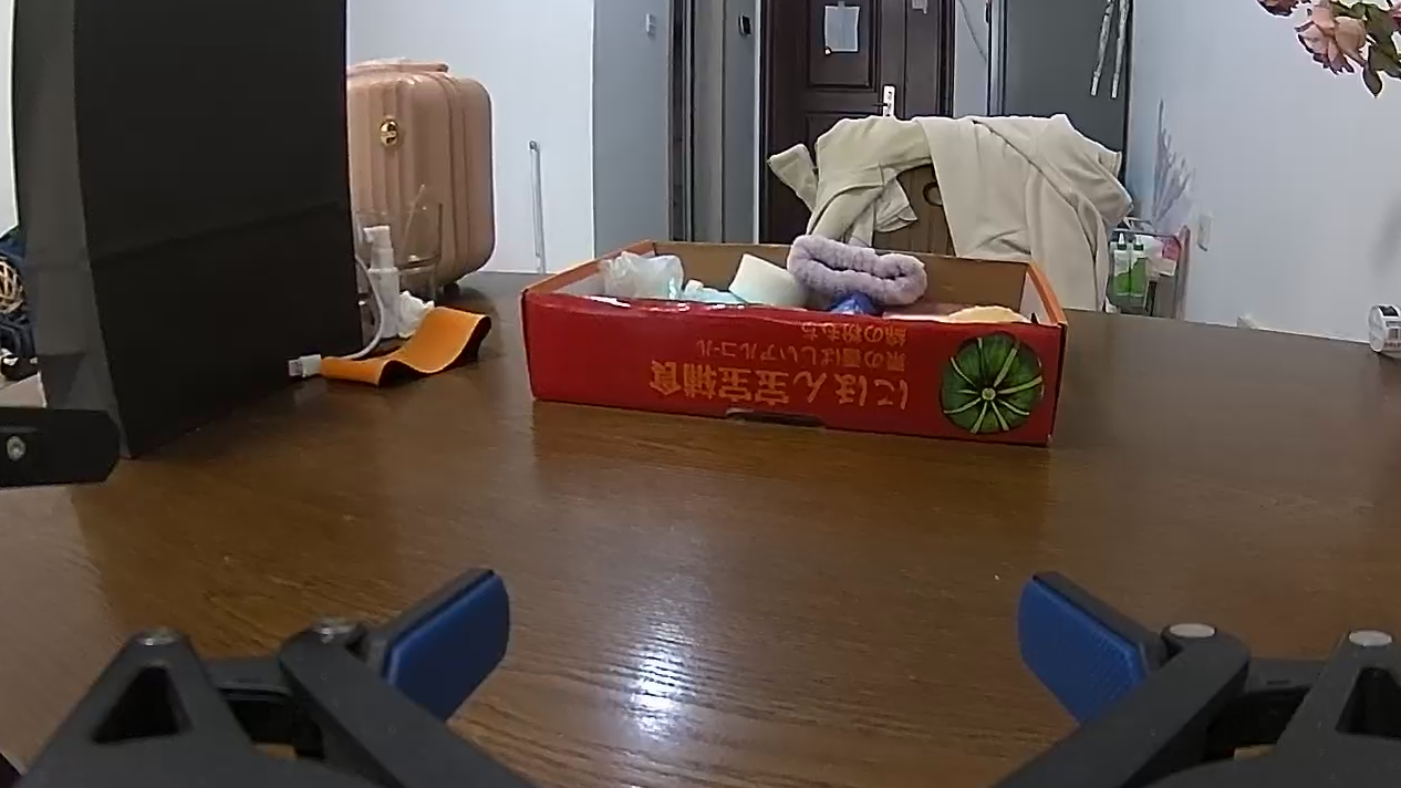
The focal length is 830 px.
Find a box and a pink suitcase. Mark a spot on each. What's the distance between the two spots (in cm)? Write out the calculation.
Box: pixel (816, 369), depth ≈ 46.0 cm
Pink suitcase: pixel (416, 124), depth ≈ 72.2 cm
Difference in the image plane ≈ 44.3 cm
Depth difference = 72.2 - 46.0 = 26.2 cm
Distance = sqrt(difference in the image plane^2 + depth difference^2) = sqrt(44.3^2 + 26.2^2) = 51.5 cm
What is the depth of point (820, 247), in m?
0.612
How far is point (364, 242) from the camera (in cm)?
62.6
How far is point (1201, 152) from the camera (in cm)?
183.9
